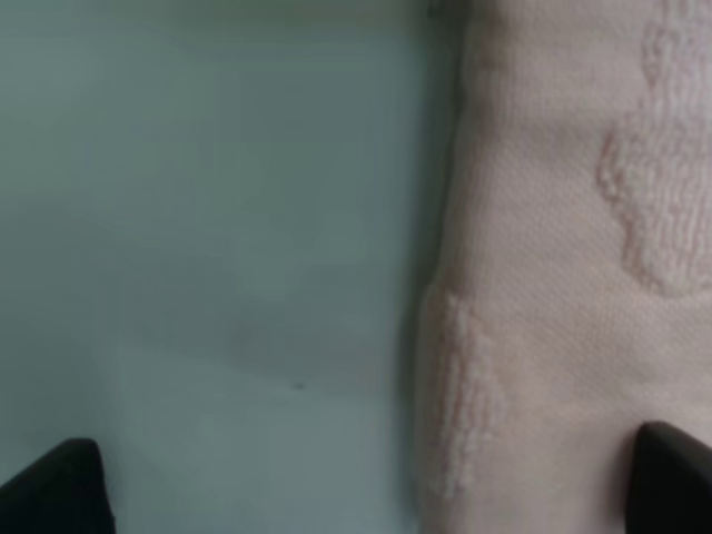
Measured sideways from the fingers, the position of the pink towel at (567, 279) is 0.03 meters to the right.
